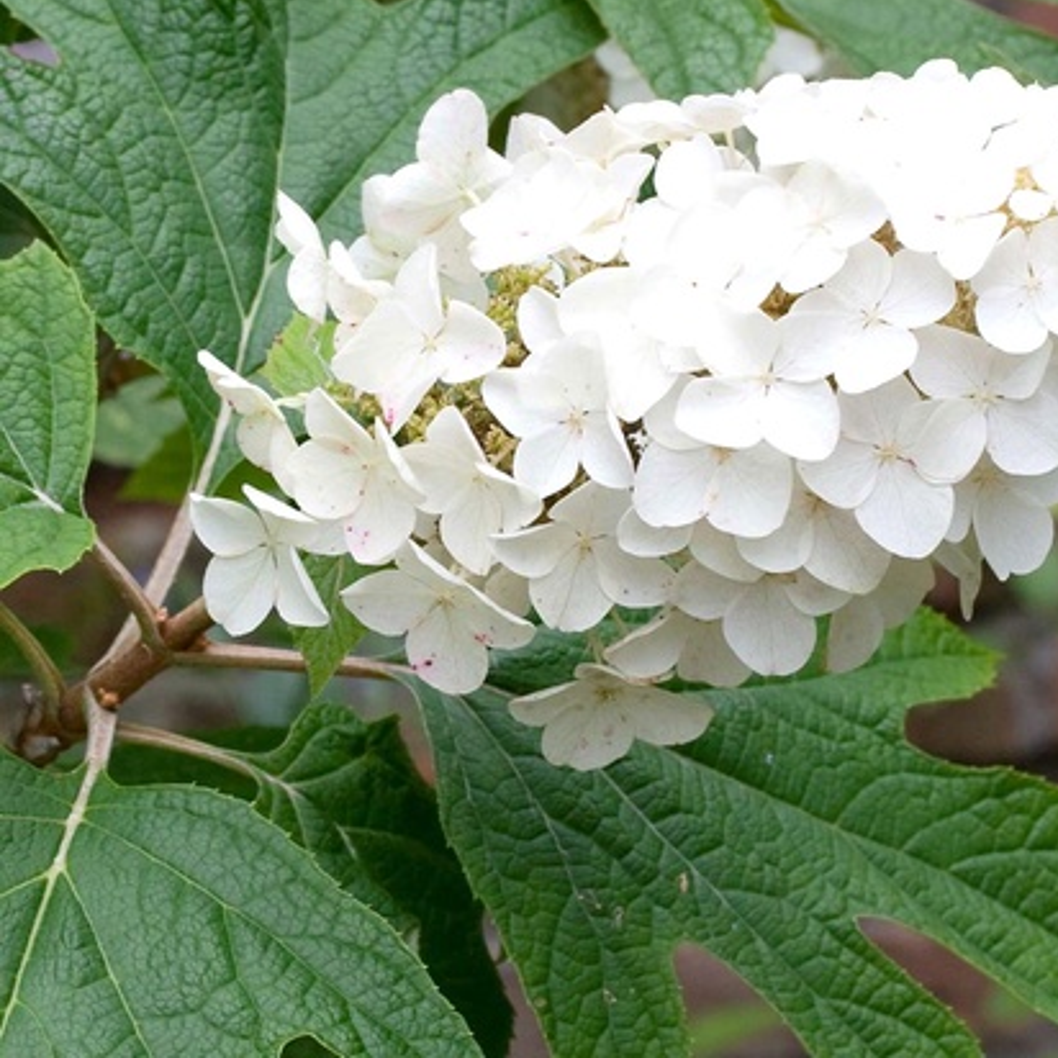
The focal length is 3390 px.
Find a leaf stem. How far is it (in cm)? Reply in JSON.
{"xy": [278, 661], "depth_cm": 63.1}
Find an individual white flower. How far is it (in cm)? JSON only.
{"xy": [607, 717], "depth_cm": 60.3}
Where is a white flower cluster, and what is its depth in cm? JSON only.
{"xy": [704, 378], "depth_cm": 55.2}
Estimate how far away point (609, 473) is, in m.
0.554
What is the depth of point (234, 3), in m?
0.692
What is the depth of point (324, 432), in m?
0.566
